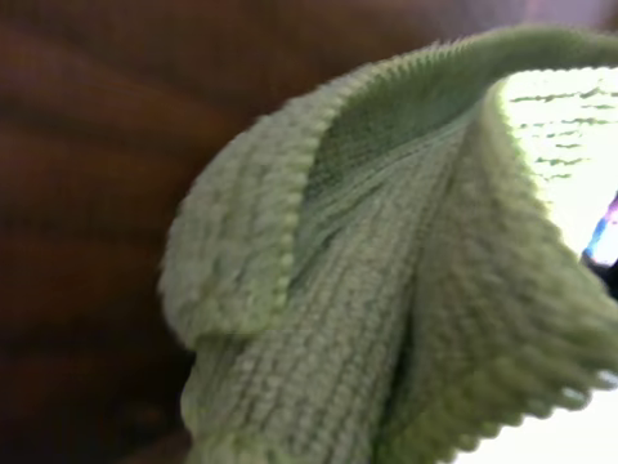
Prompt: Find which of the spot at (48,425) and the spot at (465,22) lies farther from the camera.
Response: The spot at (465,22) is further away.

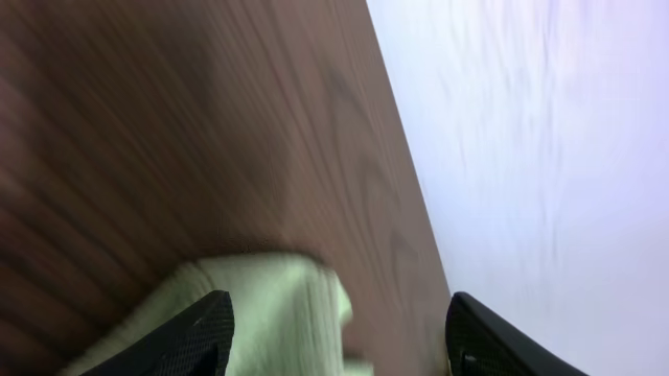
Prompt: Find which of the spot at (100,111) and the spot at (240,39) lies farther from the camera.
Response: The spot at (240,39) is further away.

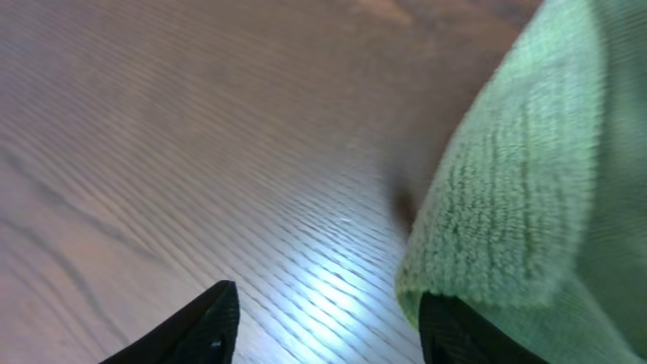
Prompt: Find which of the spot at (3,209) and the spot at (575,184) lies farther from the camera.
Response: The spot at (3,209) is further away.

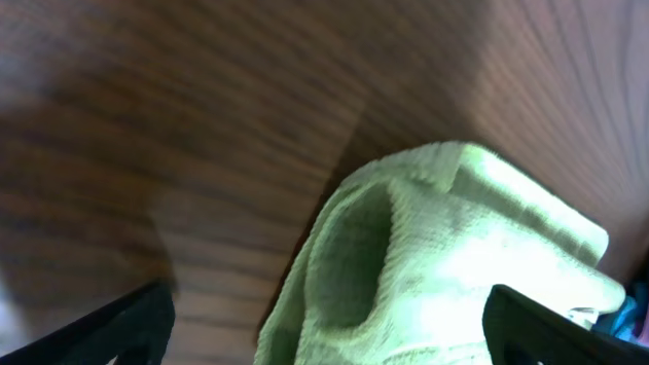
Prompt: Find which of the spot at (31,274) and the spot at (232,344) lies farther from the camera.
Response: The spot at (232,344) is further away.

